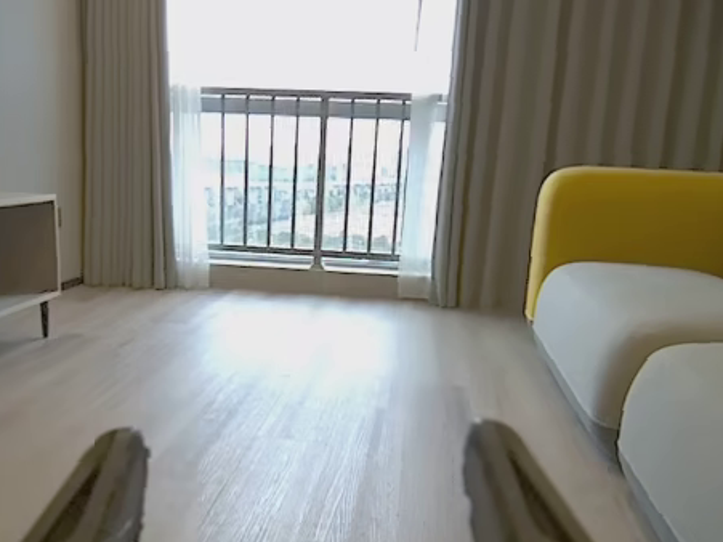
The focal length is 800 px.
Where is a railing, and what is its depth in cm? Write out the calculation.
Pixel: (303, 146)
Edge pixels: (217, 175), (405, 180)
Apparent size = √((405 − 217)² + (180 − 175)²) = 188 px
True size ≈ 91.3 cm
Distance = focal length × true size / apparent size = 800 × 91.3 / 188 = 388.5 cm
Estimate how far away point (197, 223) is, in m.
3.840
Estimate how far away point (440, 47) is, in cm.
364.1
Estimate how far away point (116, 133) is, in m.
3.691
